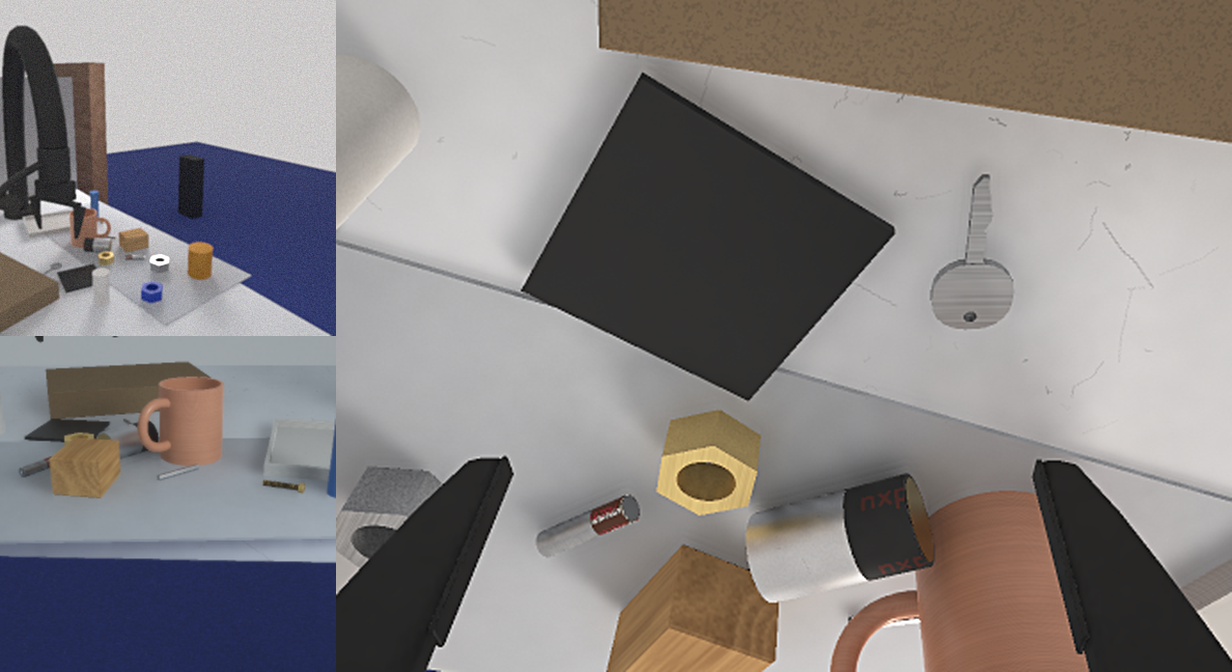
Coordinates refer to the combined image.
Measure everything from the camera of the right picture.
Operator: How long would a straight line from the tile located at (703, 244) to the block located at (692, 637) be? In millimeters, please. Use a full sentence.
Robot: The estimated distance from the block located at (692, 637) to the tile located at (703, 244) is 157 millimeters.
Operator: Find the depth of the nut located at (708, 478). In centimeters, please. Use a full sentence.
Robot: The camera is separated from the nut located at (708, 478) by 28.4 centimeters.
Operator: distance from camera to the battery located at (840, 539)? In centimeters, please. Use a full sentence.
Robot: The battery located at (840, 539) appears at a camera distance of 27.1 centimeters.
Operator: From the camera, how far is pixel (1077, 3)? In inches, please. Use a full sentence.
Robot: The estimated depth of pixel (1077, 3) from the camera is 5.8 inches.
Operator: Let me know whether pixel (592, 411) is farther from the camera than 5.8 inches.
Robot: yes
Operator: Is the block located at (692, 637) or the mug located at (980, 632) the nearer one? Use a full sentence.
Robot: In the comparison between the block located at (692, 637) and the mug located at (980, 632), the closer to the camera is the mug.
